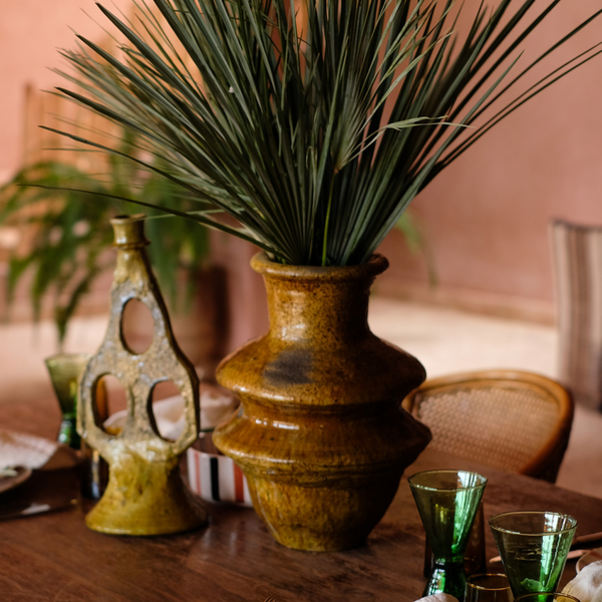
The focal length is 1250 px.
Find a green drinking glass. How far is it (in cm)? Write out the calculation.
Location: (67, 392)
Endpoints: (65, 353), (70, 446)
Size in pixels = √((70 - 65)² + (446 - 353)²) = 93 px
Real size ≈ 12.5 cm
Distance from the camera = focal length · real size / size in pixels = 1250 · 12.5 / 93 = 168.0 cm
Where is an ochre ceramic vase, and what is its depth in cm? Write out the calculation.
Location: (320, 407)
Endpoints: (316, 267), (324, 550)
Size in pixels = √((324 - 316)² + (550 - 267)²) = 283 px
Real size ≈ 31.0 cm
Distance from the camera = focal length · real size / size in pixels = 1250 · 31.0 / 283 = 136.9 cm
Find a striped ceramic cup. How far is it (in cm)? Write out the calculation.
Location: (215, 474)
Endpoints: (191, 446), (243, 505)
Size in pixels = √((243 - 191)² + (505 - 446)²) = 79 px
Real size ≈ 9.6 cm
Distance from the camera = focal length · real size / size in pixels = 1250 · 9.6 / 79 = 151.9 cm
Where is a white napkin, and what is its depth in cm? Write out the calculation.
Location: (176, 413)
Endpoints: (104, 424), (237, 404)
Size in pixels = √((237 - 104)² + (424 - 404)²) = 134 px
Real size ≈ 18.2 cm
Distance from the camera = focal length · real size / size in pixels = 1250 · 18.2 / 134 = 169.8 cm
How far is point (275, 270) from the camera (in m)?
1.361
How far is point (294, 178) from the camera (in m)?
1.308
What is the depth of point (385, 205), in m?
1.357
